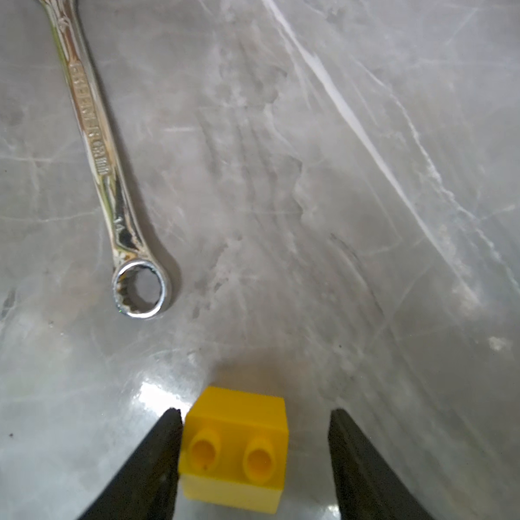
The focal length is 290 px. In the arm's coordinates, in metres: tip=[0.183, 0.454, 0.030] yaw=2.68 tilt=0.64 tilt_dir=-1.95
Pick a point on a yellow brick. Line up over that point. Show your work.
Yellow brick: pixel (235, 439)
Spot straight below the gripper: (256, 426)
Gap right in the image ≈ -0.005 m
Gap up in the image ≈ 0.000 m
Image right, in the arm's axes = (cos(yaw), sin(yaw)) = (cos(2.68), sin(2.68)) = (-0.895, 0.445)
Image up, in the arm's axes = (-sin(yaw), cos(yaw)) = (-0.445, -0.895)
Move = gap right × image right + gap up × image up = -0.005 × (-0.895, 0.445) + 0.000 × (-0.445, -0.895) = (0.004, -0.002) m
Target = tip + move = (0.183, 0.454) + (0.004, -0.002) = (0.187, 0.452) m
Distance to move = √(0.004² + (-0.002)²) = 0.004 m
Already lined up (within 0.02 m)? 0.004 < 0.02, so yes
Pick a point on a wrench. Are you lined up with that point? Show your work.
Wrench: pixel (133, 258)
Spot straight below the gripper: (256, 426)
Gap right in the image ≈ -0.050 m
Gap up in the image ≈ 0.053 m
Image right, in the arm's axes = (cos(yaw), sin(yaw)) = (cos(2.68), sin(2.68)) = (-0.895, 0.445)
Image up, in the arm's axes = (-sin(yaw), cos(yaw)) = (-0.445, -0.895)
Move = gap right × image right + gap up × image up = -0.050 × (-0.895, 0.445) + 0.053 × (-0.445, -0.895) = (0.021, -0.070) m
Target = tip + move = (0.183, 0.454) + (0.021, -0.070) = (0.204, 0.384) m
Distance to move = √(0.021² + (-0.070)²) = 0.073 m
Lined up (within 0.02 m)? 0.073 ≥ 0.02, so no
